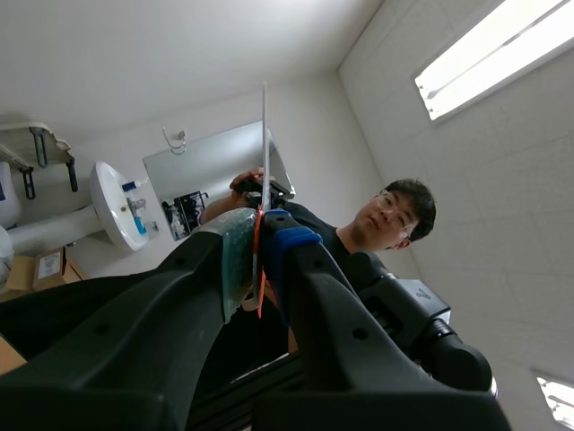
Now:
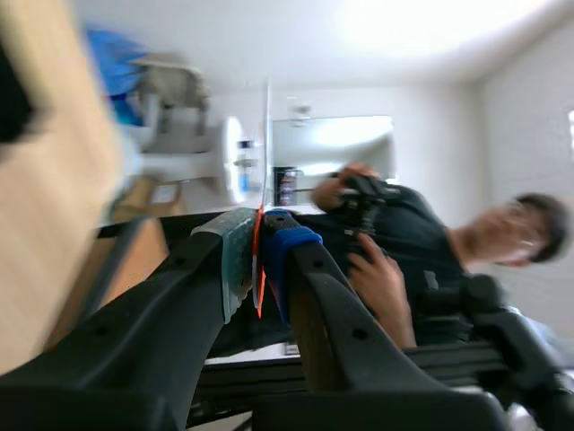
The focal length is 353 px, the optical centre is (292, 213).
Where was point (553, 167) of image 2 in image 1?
[414, 130]
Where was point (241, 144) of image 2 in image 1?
[123, 187]
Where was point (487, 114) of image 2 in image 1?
[350, 96]
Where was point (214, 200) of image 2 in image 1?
[113, 253]
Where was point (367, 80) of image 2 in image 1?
[232, 92]
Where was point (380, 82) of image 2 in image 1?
[245, 90]
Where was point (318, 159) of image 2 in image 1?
[211, 179]
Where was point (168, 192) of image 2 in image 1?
[53, 262]
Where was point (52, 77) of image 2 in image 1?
out of view
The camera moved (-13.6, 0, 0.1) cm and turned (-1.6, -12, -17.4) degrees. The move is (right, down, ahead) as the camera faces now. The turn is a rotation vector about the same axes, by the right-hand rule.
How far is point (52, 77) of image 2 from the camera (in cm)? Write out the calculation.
In image 1: out of view, so can't triangulate
Estimated depth ≈ 34.4 cm
